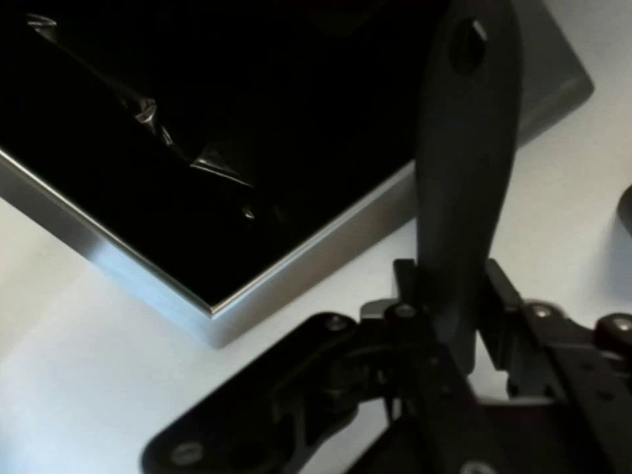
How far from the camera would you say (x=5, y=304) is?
23.4 centimetres

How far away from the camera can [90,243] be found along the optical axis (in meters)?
0.200

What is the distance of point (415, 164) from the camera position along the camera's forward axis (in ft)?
0.498

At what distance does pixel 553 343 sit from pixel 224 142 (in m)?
0.127

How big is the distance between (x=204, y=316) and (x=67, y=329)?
76 millimetres

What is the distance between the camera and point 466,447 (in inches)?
2.81

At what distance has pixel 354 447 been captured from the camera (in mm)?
261

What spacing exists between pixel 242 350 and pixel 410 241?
0.326ft

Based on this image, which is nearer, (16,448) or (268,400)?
(268,400)

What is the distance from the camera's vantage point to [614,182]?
0.162m

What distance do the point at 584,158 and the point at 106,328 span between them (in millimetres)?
216

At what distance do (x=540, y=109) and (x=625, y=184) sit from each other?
1.75 inches

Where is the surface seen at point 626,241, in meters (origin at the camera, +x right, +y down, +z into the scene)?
(0.118, 0.002, 0.174)

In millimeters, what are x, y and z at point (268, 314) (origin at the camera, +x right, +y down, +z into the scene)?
(-20, 34, 212)

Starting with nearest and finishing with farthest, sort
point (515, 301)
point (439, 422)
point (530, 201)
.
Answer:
point (439, 422) → point (515, 301) → point (530, 201)

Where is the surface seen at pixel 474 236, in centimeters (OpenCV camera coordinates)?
(4.8, 0.0, 14.4)

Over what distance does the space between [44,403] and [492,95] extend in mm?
274

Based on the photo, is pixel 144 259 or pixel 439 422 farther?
pixel 144 259

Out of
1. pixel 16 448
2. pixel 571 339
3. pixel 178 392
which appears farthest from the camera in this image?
pixel 16 448

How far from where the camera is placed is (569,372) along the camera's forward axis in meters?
0.091

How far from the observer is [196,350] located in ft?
0.775

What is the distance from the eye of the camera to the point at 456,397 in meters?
0.086

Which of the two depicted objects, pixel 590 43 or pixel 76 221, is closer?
pixel 590 43
